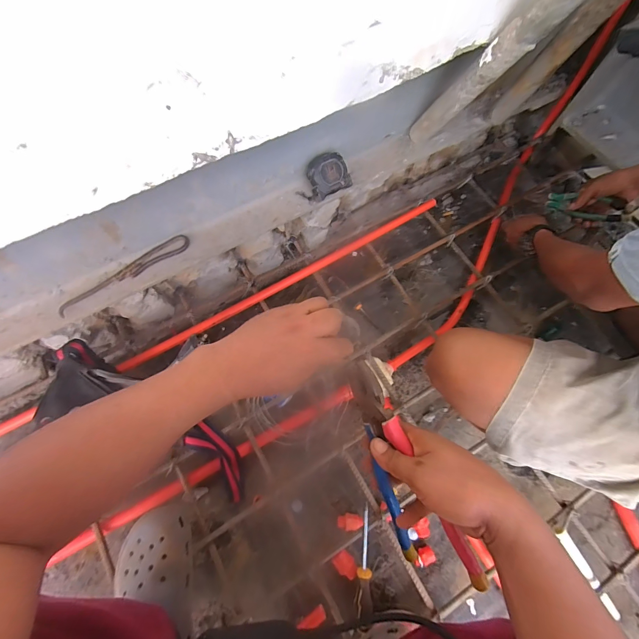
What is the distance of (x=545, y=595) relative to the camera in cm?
24.9

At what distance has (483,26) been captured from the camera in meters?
0.497

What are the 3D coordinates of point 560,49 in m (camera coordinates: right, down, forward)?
(0.451, -0.504, 0.610)

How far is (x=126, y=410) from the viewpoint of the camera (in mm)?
290

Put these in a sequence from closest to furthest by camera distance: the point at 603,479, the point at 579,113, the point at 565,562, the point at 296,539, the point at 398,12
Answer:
the point at 565,562
the point at 398,12
the point at 603,479
the point at 296,539
the point at 579,113

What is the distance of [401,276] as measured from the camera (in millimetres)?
876

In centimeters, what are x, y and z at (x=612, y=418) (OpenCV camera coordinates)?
(38.7, 13.1, 43.1)

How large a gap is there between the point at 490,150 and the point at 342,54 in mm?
787

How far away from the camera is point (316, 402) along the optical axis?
28.68 inches

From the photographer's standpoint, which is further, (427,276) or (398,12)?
(427,276)

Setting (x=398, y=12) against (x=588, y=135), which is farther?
(x=588, y=135)

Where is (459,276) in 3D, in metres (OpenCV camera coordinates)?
(0.384, -0.118, 0.893)

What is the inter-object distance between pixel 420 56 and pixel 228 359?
0.514m

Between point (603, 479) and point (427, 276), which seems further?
point (427, 276)

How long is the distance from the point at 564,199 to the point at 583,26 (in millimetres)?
352

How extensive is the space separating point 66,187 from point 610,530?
1.115m

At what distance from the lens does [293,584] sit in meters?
0.625

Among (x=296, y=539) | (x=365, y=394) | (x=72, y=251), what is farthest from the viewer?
(x=296, y=539)

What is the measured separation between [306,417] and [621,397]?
53.4 cm

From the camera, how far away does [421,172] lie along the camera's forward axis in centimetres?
93.2

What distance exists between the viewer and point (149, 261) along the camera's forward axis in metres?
0.656

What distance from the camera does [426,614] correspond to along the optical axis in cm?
58.9

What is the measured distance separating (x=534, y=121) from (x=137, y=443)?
1353mm
